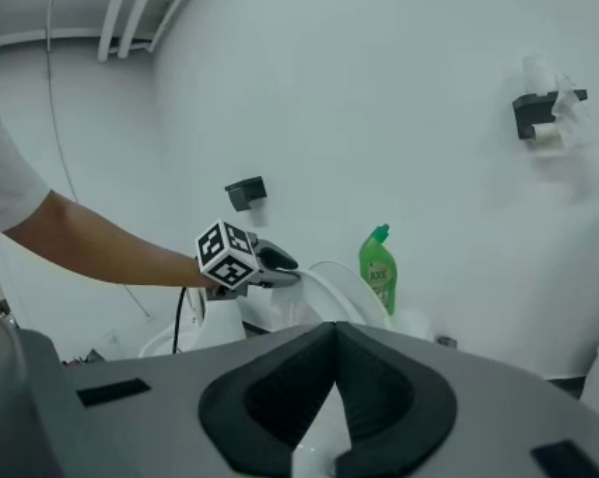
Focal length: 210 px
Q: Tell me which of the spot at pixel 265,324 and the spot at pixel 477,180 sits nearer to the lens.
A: The spot at pixel 477,180
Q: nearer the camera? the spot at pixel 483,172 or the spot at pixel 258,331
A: The spot at pixel 483,172
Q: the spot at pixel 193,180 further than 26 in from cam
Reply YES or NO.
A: YES
